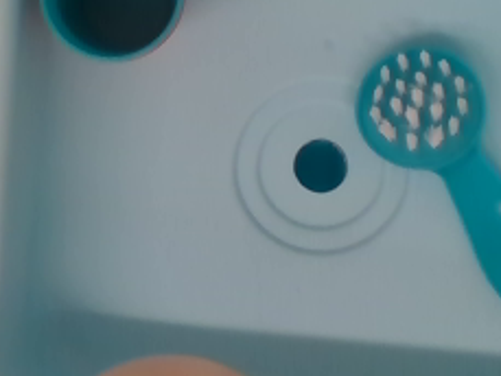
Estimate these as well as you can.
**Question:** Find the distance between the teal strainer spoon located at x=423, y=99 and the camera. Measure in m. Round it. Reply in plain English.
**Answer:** The range from the camera to the teal strainer spoon located at x=423, y=99 is 0.43 metres.

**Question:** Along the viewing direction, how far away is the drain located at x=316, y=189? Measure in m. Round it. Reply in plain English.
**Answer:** The drain located at x=316, y=189 appears at a camera distance of 0.45 metres.

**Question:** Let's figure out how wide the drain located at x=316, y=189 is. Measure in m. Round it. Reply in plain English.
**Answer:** To fit around the drain located at x=316, y=189, the fingers should spread 0.05 metres.

